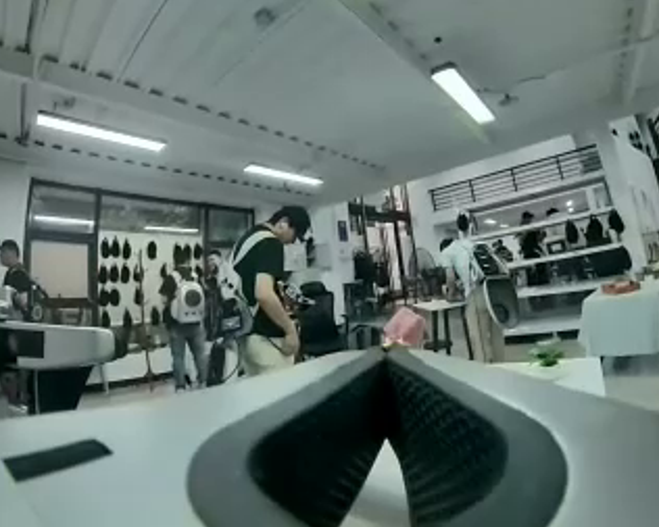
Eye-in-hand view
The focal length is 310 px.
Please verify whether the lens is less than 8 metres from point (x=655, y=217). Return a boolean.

True

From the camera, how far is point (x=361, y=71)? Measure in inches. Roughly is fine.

97

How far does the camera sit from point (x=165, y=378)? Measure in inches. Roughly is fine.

166

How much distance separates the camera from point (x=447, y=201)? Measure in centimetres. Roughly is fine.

595

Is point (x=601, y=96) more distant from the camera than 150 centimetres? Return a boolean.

True

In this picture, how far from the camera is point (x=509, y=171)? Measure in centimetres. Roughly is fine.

537

